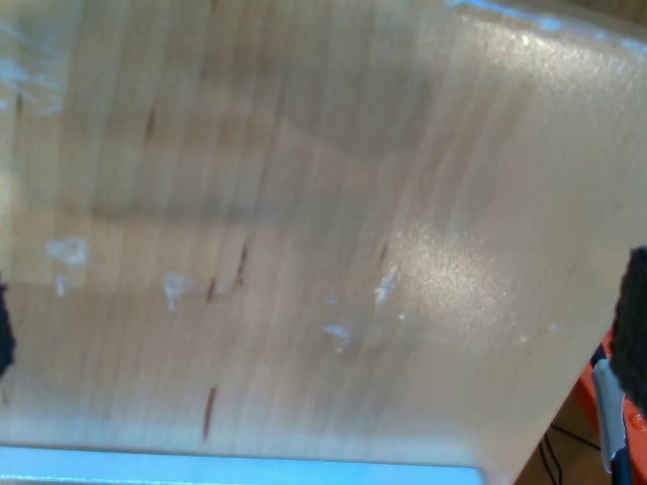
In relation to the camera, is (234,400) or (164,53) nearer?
(164,53)

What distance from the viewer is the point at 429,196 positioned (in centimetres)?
10.8

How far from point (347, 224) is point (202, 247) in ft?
0.083

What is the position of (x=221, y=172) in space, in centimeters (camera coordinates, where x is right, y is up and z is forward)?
(-1.8, 1.1, 10.0)

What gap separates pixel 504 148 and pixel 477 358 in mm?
47

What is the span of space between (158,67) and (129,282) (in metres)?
0.039

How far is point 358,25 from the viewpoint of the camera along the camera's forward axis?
91 mm

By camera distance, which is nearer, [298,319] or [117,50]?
[117,50]

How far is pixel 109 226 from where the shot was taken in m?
0.102

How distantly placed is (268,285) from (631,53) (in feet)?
0.239

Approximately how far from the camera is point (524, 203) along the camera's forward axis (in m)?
0.112

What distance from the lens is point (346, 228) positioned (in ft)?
0.358

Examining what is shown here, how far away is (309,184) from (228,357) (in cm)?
4.0

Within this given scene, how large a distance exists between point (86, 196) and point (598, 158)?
88mm

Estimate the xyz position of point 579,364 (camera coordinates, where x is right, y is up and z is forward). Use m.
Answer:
(0.055, -0.027, 0.136)

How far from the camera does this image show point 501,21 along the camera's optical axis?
95 millimetres

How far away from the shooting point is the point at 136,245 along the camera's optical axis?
0.104m

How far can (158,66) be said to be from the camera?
9.0cm

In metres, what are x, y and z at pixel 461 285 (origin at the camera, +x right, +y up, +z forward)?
(0.025, -0.009, 0.120)

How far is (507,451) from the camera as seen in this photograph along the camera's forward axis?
0.147m
